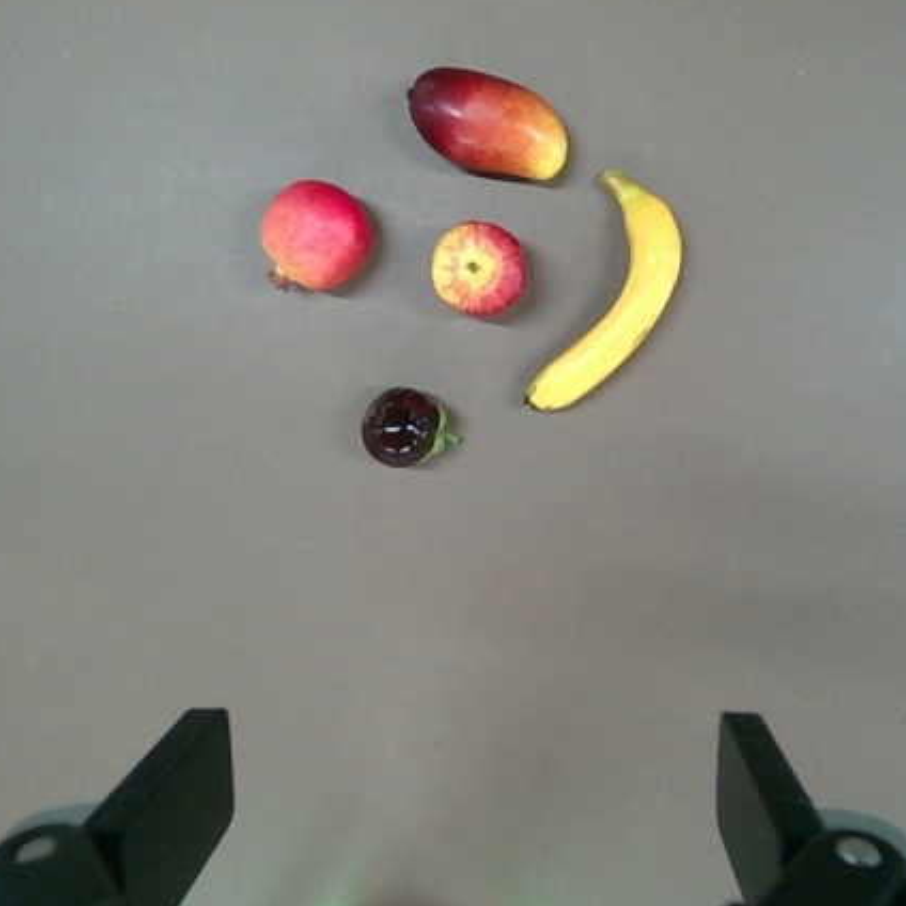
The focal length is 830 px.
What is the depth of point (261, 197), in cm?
65.3
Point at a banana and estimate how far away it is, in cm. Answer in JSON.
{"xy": [622, 308], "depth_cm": 62.5}
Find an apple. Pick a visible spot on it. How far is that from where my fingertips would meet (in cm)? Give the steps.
Where the fingertips would meet: at (474, 756), depth ≈ 16.4 cm
Apple: at (477, 268), depth ≈ 59.4 cm
Ahead = object depth - fingertip depth = 59.4 - 16.4 = 43.0 cm
Right of the fingertips ≈ -2.4 cm
Down from the fingertips ≈ -18.7 cm
Distance = √(ahead² + right² + down²) = √(43.0² + (-2.4)² + (-18.7)²) = 47.0 cm
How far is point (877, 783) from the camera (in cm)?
70.1
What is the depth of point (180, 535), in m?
0.692
